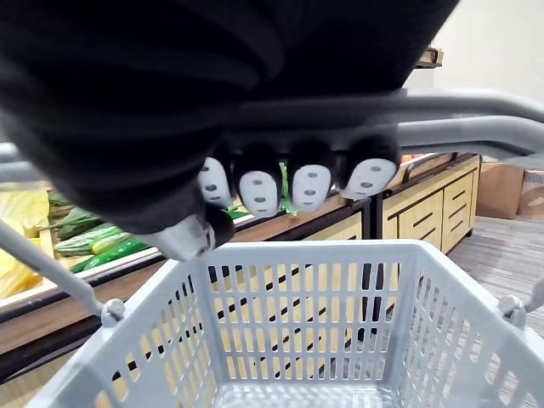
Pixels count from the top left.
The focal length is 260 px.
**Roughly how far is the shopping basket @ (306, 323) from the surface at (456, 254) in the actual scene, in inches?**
68.3 inches.

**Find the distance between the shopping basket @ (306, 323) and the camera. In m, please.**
0.299 meters.

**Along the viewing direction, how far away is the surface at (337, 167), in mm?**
83 millimeters.

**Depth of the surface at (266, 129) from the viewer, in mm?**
73 millimeters.

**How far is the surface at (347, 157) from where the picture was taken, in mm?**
80 millimeters.

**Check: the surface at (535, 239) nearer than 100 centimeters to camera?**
No.

